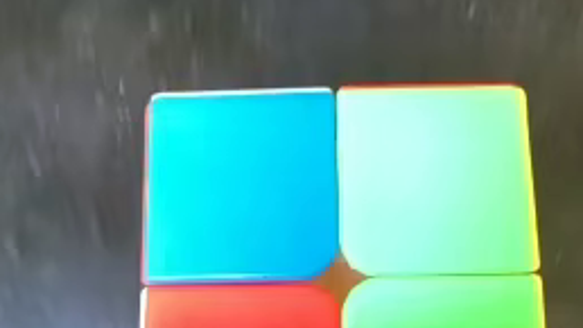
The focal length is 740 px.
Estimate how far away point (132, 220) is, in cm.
16.7
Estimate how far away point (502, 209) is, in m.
0.090
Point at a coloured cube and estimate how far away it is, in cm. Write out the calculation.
Location: (434, 179)
Edge pixels: (339, 183), (528, 178)
Span in pixels = √((528 - 339)² + (183 - 178)²) = 189 px
Real span ≈ 2.3 cm
Depth = focal length · real span / span in pixels = 740 · 2.3 / 189 = 9.0 cm
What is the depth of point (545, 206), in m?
0.169
